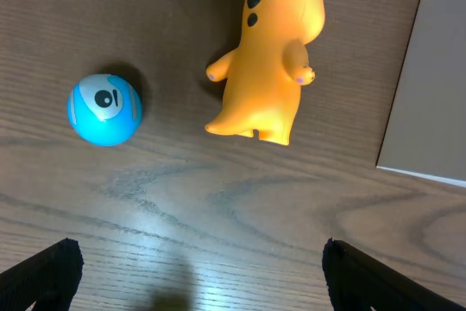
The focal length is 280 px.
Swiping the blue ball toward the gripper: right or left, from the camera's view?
right
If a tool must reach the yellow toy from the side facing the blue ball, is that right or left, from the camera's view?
left
